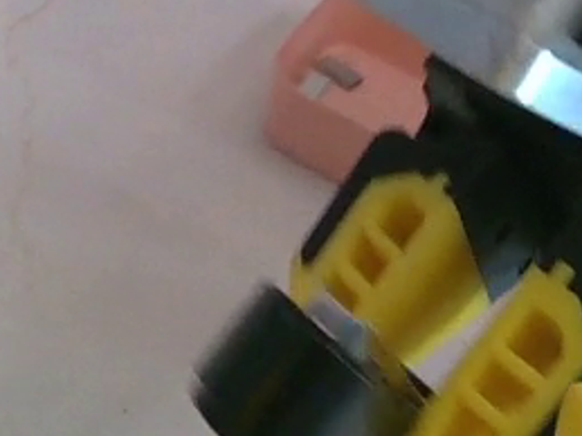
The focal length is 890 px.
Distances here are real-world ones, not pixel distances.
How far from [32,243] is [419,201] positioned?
214mm

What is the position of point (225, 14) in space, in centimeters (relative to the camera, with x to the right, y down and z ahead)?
(-3.9, -12.1, 51.8)

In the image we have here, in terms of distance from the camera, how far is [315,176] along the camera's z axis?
44.1cm

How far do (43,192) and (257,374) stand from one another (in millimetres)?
253

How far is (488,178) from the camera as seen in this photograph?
0.194 metres

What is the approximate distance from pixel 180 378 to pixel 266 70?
0.208m

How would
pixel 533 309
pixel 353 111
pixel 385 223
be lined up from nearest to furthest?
1. pixel 533 309
2. pixel 385 223
3. pixel 353 111

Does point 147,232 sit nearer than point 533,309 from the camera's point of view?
No

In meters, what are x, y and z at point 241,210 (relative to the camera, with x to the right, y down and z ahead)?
(-0.023, -0.004, 0.411)

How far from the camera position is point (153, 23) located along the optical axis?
49.1 centimetres

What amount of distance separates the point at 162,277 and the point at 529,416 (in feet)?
0.722

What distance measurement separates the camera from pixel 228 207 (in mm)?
410

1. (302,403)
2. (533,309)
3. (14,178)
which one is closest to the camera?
(302,403)

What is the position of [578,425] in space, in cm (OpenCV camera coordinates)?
(2.9, 2.0, 9.3)

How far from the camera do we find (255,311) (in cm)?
16.1

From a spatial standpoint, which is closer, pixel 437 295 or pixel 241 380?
pixel 241 380

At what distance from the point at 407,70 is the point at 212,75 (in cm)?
12.1

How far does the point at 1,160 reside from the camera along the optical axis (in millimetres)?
388

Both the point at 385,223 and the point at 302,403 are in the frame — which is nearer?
the point at 302,403

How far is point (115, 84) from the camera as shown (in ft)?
1.459

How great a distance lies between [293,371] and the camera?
0.506ft

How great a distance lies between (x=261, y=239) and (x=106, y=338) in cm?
9.0

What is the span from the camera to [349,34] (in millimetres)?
519
